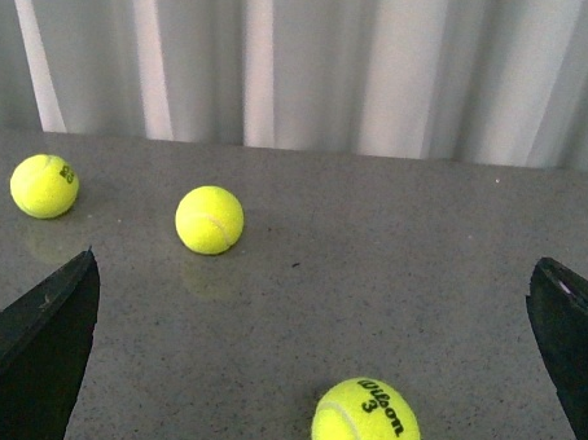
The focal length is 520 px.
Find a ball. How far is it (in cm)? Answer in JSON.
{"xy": [364, 419], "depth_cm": 30.0}
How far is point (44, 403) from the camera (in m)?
0.080
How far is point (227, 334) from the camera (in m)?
0.433
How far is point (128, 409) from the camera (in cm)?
37.4
